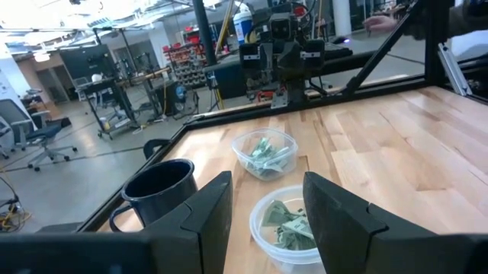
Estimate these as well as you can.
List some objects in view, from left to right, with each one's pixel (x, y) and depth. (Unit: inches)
1. office chair: [26, 133], 133.7 in
2. black monitor: [85, 62], 125.2 in
3. office chair: [108, 100], 136.2 in

